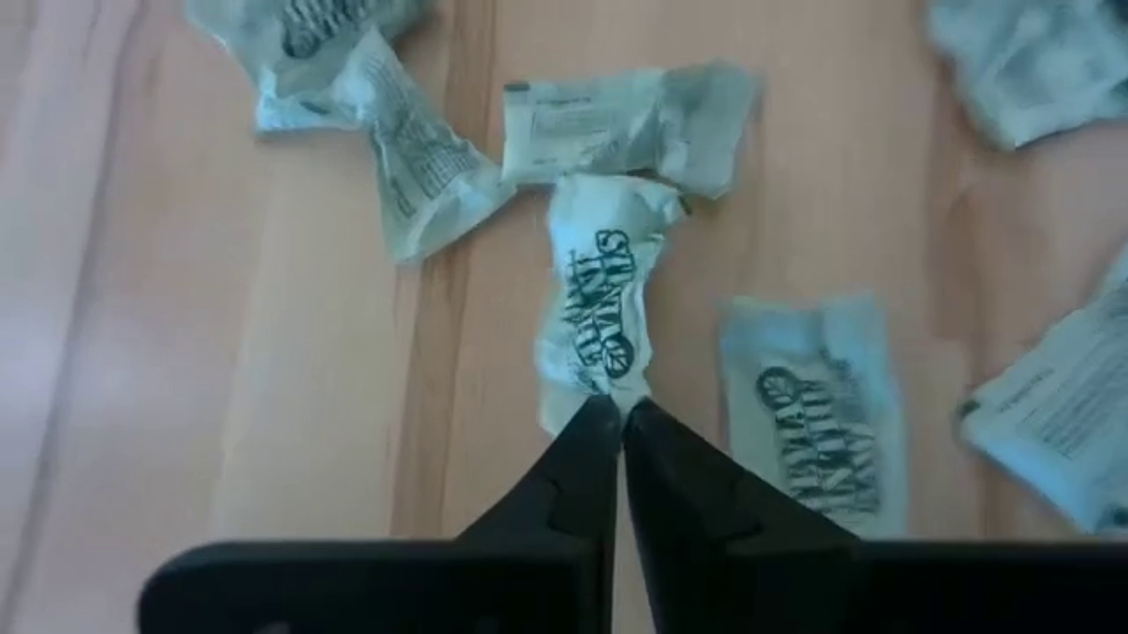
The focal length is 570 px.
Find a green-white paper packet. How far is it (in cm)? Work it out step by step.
Location: (813, 395)
Edge pixels: (729, 419), (902, 416)
Size in pixels = √((902 - 729)² + (419 - 416)²) = 173 px
Physical size ≈ 3.1 cm
Depth = focal length × physical size / size in pixels = 570 × 3.1 / 173 = 10.2 cm
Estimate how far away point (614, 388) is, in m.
0.11
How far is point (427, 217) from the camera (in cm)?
12.8
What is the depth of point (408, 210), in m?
0.13
